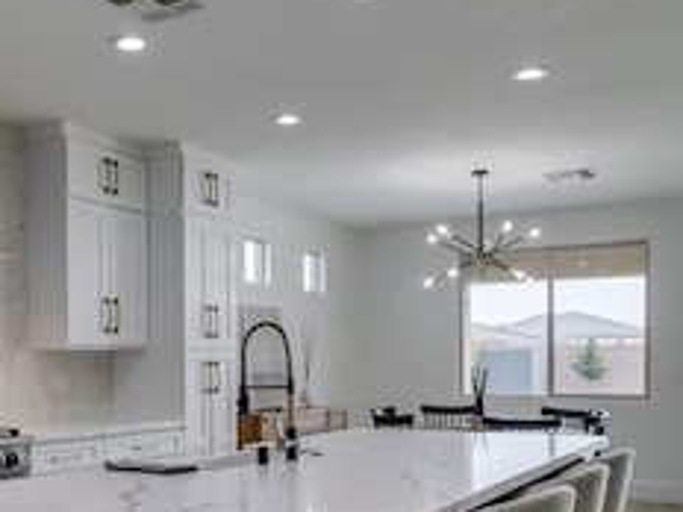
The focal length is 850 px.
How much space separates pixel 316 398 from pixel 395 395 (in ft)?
3.52

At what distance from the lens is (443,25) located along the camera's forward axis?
3676mm

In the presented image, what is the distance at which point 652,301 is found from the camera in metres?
7.78

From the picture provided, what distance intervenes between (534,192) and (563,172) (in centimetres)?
79

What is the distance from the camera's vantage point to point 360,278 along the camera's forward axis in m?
8.98

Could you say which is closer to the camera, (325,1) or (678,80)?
(325,1)

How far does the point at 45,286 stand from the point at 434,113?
2.42m

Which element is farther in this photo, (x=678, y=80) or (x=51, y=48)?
(x=678, y=80)

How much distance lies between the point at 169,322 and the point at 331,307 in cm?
328

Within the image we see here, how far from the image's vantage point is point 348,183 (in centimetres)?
675

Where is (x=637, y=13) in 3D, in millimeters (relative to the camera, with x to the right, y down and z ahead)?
(1141, -937, 3673)

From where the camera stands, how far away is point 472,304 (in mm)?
8621

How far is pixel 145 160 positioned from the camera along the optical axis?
5.48 m

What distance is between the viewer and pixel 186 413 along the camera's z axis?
519 centimetres

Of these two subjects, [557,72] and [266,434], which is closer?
[266,434]

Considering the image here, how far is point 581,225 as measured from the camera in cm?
807

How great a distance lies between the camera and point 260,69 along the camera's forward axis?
4107mm

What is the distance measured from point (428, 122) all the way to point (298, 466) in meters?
2.78

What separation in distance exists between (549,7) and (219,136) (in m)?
2.33

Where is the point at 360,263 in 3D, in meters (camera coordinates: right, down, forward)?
(0.15, 0.11, 8.99)

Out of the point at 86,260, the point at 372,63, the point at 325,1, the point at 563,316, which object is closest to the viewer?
the point at 325,1

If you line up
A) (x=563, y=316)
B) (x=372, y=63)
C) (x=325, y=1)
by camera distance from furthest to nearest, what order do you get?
(x=563, y=316) > (x=372, y=63) > (x=325, y=1)

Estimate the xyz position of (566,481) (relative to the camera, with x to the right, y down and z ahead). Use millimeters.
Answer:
(651, 674, 2542)
